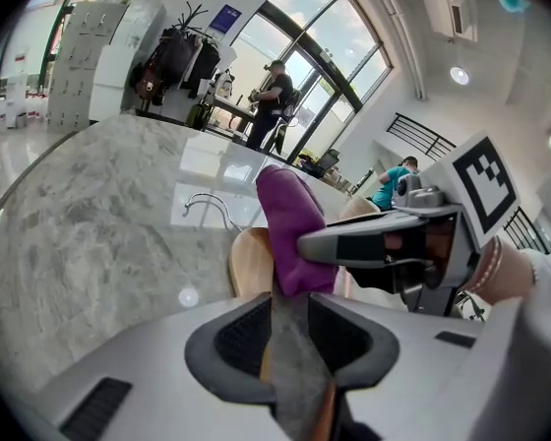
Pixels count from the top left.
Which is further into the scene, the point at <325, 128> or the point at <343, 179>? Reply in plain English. Of the point at <325, 128> and the point at <343, 179>, the one with the larger depth is the point at <343, 179>.
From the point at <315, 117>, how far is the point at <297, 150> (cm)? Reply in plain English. The Euclidean distance from the point at <315, 117> to the point at <297, 150> measures 99 centimeters.
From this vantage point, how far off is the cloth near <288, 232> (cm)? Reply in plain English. The distance between the lens and the cloth near <288, 232> is 14 centimeters.
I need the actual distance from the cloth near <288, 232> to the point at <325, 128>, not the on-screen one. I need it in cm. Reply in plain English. The cloth near <288, 232> and the point at <325, 128> sit about 456 centimeters from each other.
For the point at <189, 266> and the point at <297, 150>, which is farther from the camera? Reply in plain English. Of the point at <189, 266> and the point at <297, 150>, the one with the larger depth is the point at <297, 150>.
